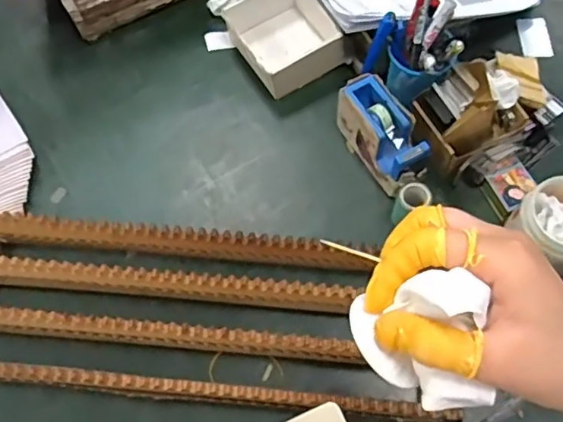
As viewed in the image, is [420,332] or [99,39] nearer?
[420,332]

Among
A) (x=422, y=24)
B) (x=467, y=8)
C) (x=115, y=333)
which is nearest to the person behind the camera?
(x=115, y=333)

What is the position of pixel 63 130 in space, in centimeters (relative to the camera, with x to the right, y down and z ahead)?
(-29.4, -10.9, 76.7)

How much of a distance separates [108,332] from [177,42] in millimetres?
447

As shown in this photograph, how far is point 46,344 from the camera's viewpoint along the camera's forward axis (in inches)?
24.90

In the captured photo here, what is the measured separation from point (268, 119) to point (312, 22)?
0.17m

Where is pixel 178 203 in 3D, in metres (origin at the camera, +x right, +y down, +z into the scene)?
(-0.129, -0.010, 0.711)

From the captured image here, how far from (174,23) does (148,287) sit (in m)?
0.43

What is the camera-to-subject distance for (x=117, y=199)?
72.4 centimetres

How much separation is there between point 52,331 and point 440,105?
524 mm

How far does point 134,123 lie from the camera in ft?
2.53

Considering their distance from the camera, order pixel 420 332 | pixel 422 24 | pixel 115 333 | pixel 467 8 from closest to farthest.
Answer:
pixel 420 332, pixel 115 333, pixel 422 24, pixel 467 8

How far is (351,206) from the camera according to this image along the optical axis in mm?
711

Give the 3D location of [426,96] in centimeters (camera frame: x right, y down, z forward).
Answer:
(18.6, -14.7, 70.4)

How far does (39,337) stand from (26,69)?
0.40 meters

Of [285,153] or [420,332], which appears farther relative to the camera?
[285,153]

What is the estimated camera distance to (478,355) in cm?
23.5

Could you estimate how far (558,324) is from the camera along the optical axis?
24.1 centimetres

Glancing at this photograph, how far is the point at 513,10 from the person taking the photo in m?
0.75

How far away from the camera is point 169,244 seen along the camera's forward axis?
25.00 inches

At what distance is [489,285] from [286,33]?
0.63 metres

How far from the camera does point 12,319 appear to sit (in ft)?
1.96

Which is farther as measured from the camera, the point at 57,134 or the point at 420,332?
the point at 57,134
